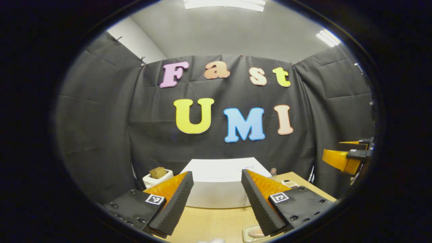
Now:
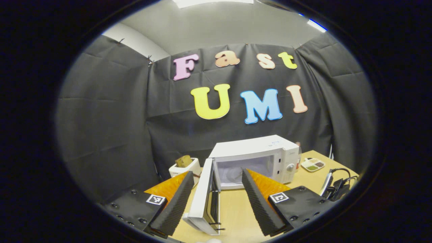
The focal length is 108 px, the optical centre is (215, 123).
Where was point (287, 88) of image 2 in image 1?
[275, 108]
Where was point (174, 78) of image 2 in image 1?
[161, 85]
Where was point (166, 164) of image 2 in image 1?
[143, 171]
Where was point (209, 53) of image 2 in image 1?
[201, 62]
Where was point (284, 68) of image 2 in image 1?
[276, 86]
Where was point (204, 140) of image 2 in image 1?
[181, 153]
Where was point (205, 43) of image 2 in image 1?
[203, 49]
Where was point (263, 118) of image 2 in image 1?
[244, 138]
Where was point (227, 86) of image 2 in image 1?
[211, 101]
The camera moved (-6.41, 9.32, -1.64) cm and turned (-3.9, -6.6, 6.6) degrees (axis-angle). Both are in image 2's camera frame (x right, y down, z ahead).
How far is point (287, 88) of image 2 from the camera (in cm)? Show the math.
Match in image 1: (275, 108)
Lens distortion: too large to triangulate
Depth by eye ~ 85.6 cm
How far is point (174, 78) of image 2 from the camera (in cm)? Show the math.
Match in image 1: (161, 85)
Lens distortion: too large to triangulate
Depth by eye ~ 98.9 cm
